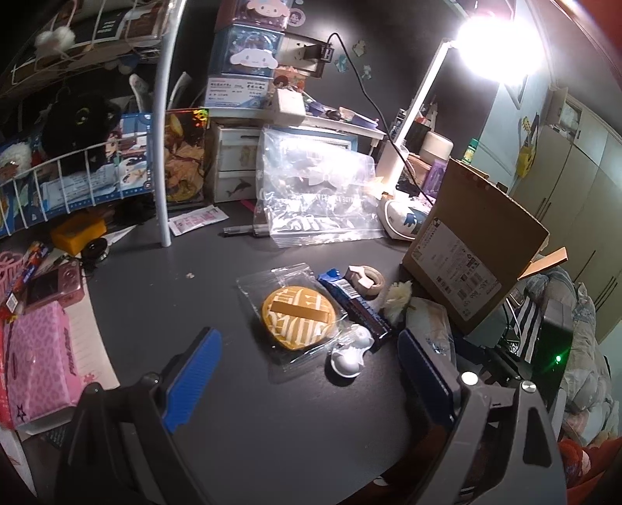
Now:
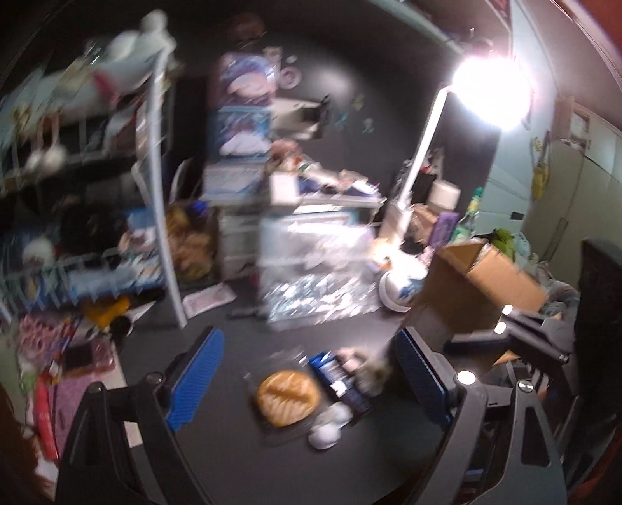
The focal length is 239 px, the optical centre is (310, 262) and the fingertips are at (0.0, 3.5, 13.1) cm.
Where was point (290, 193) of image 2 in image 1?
[297, 106]
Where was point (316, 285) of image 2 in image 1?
[318, 205]
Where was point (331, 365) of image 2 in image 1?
[341, 283]
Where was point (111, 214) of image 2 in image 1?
[106, 102]
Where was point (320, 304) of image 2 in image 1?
[323, 224]
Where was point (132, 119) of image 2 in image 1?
[152, 10]
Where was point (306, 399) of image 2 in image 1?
[320, 318]
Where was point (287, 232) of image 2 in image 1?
[291, 145]
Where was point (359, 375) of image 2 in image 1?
[372, 297]
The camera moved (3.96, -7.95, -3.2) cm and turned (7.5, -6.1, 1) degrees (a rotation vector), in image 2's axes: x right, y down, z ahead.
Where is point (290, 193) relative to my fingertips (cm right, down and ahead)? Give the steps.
Match in image 1: (297, 106)
Lens distortion: too large to triangulate
Depth by eye ≈ 34.8 cm
Right of the camera ≈ -3.0 cm
Down from the camera ≈ -10.3 cm
Offset = (right, down, depth) - fingertips = (-3.0, -10.3, 34.8) - (0.0, 3.5, 13.1) = (-3.0, -13.8, 21.7) cm
If I closed now, would that point be between the fingertips? no
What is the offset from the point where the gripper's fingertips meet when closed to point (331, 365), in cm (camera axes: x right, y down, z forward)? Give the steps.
Match in image 1: (341, 283)
Lens distortion: too large to triangulate
Depth by eye ≈ 29.7 cm
Right of the camera ≈ 2.8 cm
Down from the camera ≈ 13.8 cm
Offset = (right, down, depth) - fingertips = (2.8, 13.8, 29.7) - (0.0, 3.5, 13.1) = (2.8, 10.3, 16.6) cm
If I closed now, would that point be between the fingertips? no
